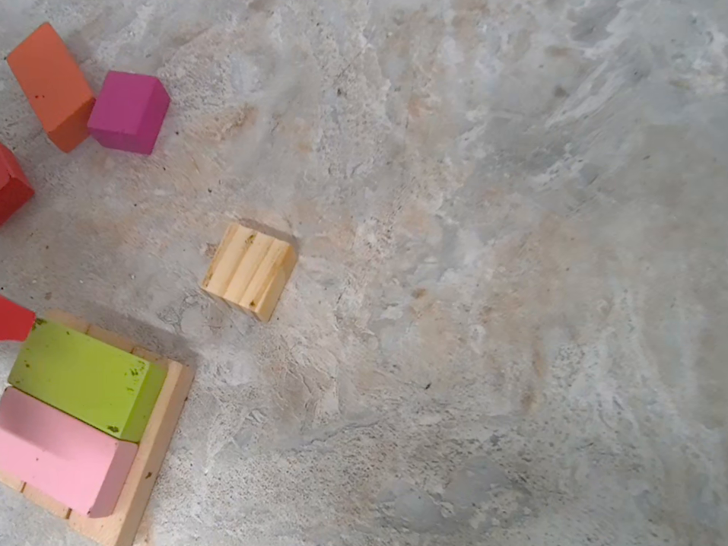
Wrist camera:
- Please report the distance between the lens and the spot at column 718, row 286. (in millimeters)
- It's roughly 205 mm from the lens.
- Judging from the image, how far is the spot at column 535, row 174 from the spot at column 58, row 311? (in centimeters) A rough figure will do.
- 21 cm
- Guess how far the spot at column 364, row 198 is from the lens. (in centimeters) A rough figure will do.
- About 23 cm.
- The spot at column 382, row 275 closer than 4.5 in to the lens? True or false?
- false
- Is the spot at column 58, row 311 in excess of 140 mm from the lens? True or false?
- true
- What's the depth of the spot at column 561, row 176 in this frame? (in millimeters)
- The spot at column 561, row 176 sits about 227 mm away.
